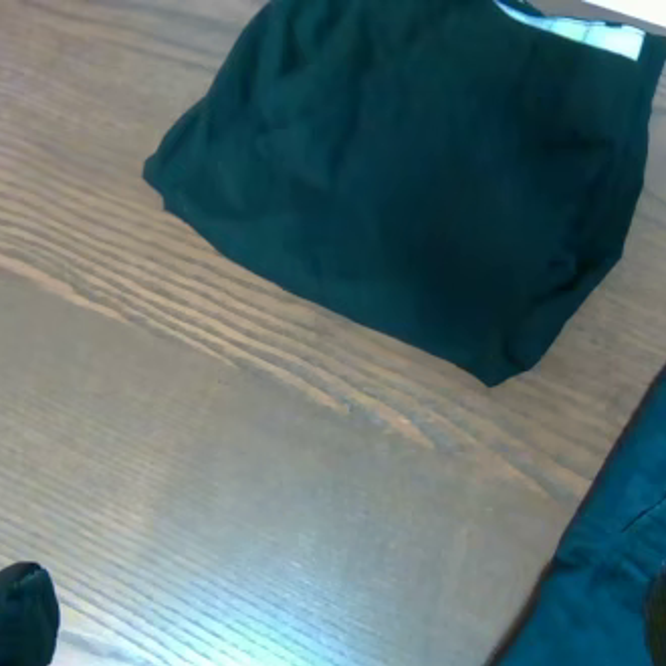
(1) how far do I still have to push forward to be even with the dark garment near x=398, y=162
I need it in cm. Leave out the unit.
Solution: 36.7
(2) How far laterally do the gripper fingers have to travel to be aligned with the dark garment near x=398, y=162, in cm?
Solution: right by 3.0
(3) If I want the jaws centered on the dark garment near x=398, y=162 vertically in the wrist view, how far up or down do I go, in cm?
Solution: up by 0.3
